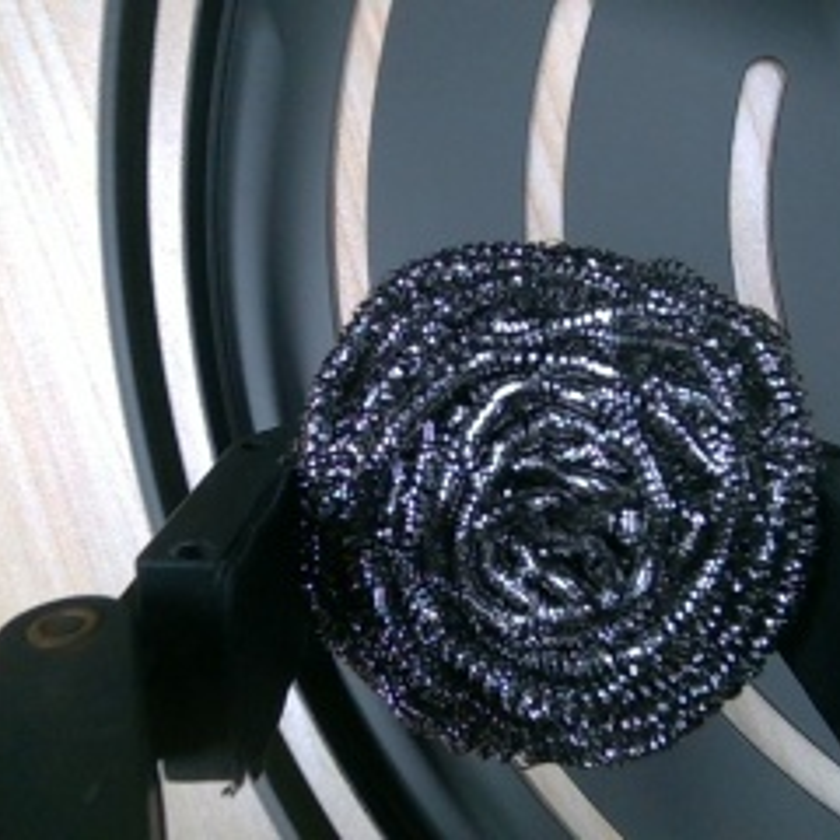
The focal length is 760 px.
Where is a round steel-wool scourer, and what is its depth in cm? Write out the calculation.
Position in the image: (558, 449)
Endpoints: (543, 759), (568, 245)
Span in the image = √((568 − 543)² + (759 − 245)²) = 515 px
True span ≈ 4.6 cm
Depth = focal length × true span ÷ span in the image = 760 × 4.6 ÷ 515 = 6.8 cm
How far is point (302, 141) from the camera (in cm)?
15.7
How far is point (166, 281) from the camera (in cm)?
16.3
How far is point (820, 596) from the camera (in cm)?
7.7
